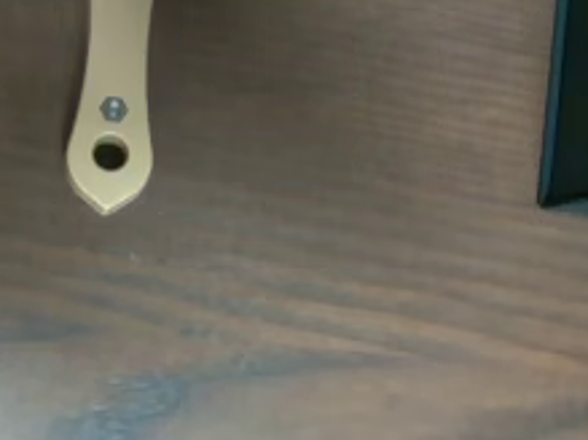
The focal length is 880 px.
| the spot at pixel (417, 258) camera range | 29.1 centimetres. |
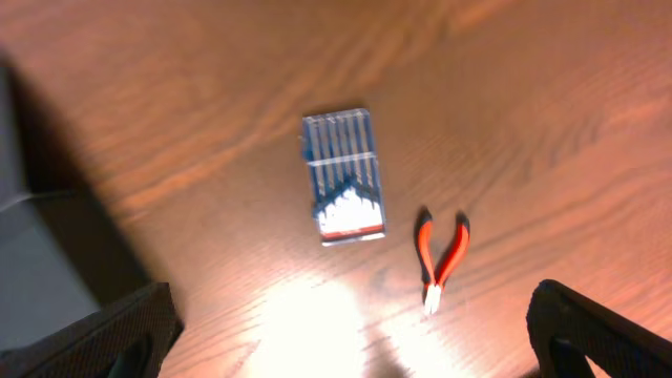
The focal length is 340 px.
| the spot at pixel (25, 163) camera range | 30.3 centimetres. |
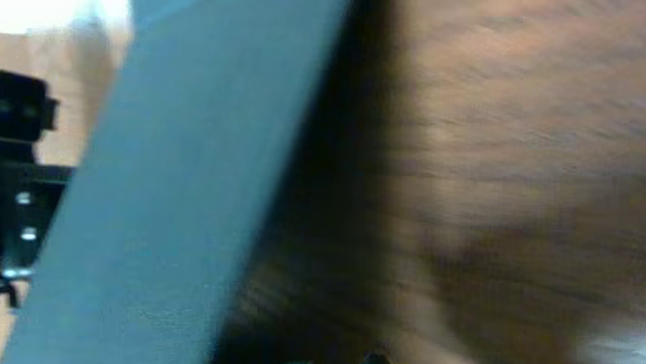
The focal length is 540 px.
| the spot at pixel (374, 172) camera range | 11.2 centimetres. |
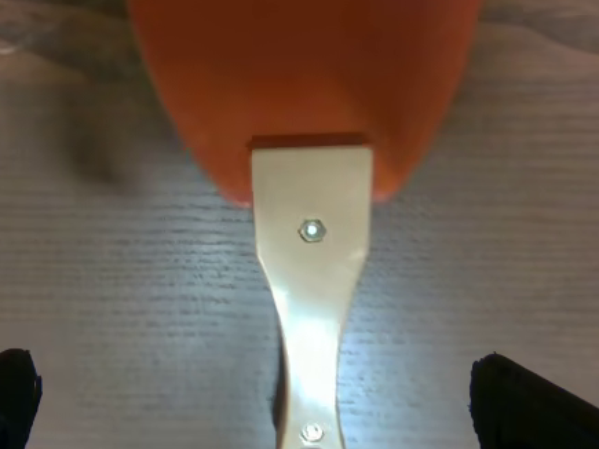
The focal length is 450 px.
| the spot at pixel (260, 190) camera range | 12.7 centimetres. |
